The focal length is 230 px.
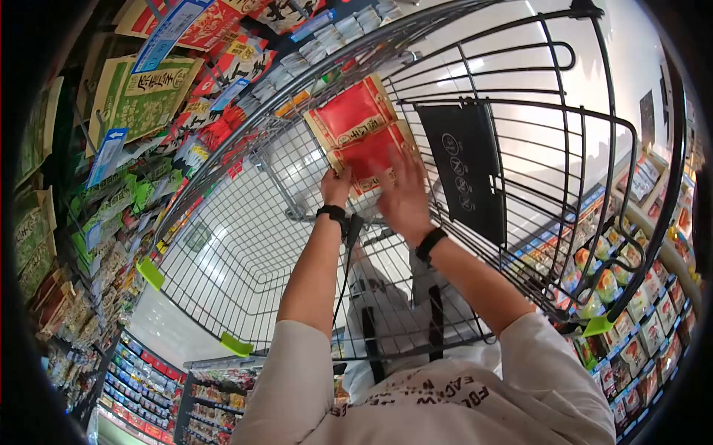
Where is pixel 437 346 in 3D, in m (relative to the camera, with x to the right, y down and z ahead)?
(0.167, 0.276, 0.434)

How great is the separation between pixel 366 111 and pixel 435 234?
328 millimetres

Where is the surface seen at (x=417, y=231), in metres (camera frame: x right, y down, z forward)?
(0.096, 0.016, 0.389)

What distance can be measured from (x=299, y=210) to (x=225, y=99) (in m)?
0.375

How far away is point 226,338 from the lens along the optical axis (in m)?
0.481

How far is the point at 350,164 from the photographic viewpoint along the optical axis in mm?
540

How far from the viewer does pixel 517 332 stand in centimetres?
23.4

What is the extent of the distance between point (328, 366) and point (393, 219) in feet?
0.893

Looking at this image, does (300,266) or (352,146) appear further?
(352,146)

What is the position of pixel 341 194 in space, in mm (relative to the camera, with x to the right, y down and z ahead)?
(-45, -59, 491)

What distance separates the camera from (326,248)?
1.306 ft

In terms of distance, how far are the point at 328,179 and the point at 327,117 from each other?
0.151 metres

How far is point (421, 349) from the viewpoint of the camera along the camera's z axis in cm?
44.4

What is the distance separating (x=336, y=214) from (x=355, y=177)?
145 mm

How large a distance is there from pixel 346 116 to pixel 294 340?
479 mm

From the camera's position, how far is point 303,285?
1.102ft

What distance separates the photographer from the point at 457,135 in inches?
12.51

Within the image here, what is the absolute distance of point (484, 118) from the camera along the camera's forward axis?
0.252 m

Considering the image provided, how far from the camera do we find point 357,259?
0.663 metres
